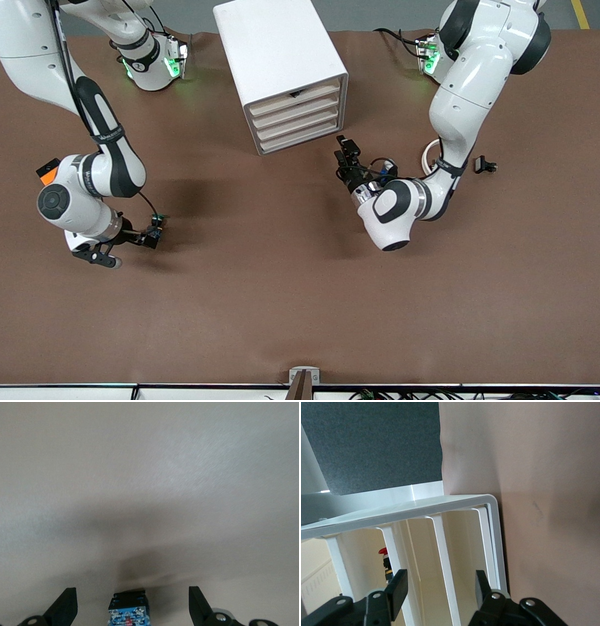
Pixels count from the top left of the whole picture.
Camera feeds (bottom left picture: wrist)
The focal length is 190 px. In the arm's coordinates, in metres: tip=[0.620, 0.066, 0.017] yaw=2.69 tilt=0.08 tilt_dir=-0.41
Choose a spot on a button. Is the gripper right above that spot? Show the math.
Button: at (130, 616)
Where the gripper would land: (136, 579)
Gap right in the image ≈ -0.003 m
Gap up in the image ≈ -0.022 m
Image right, in the arm's axes = (cos(yaw), sin(yaw)) = (cos(2.69), sin(2.69)) = (-0.900, 0.436)
Image up, in the arm's axes = (-sin(yaw), cos(yaw)) = (-0.436, -0.900)
Move = gap right · image right + gap up · image up = -0.003 · (-0.900, 0.436) + (-0.022) · (-0.436, -0.900) = (0.012, 0.018) m
Target = tip + move = (0.620, 0.066) + (0.012, 0.018) = (0.632, 0.084) m
Length of the move = √(0.012² + 0.018²) = 0.022 m
Lined up (within 0.02 m)? 0.022 ≥ 0.02, so no
